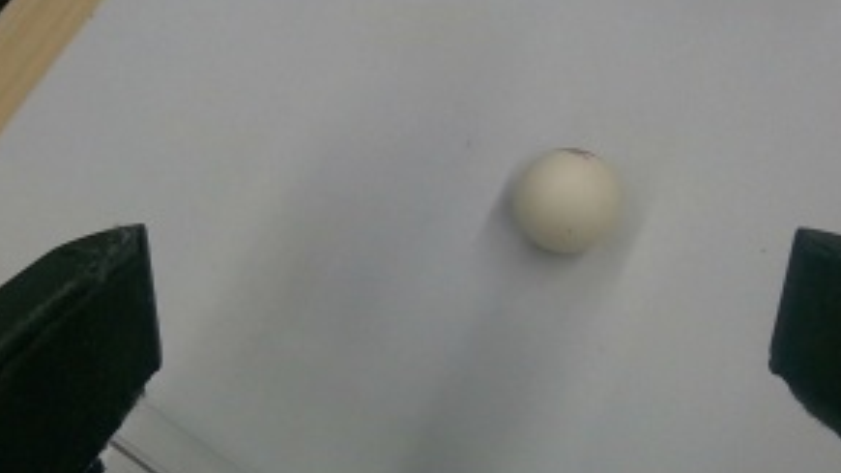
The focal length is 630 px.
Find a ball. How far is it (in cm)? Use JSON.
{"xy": [569, 201], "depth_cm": 22.9}
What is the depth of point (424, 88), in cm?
30.5
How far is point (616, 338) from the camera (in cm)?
24.4
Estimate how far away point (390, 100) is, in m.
0.31
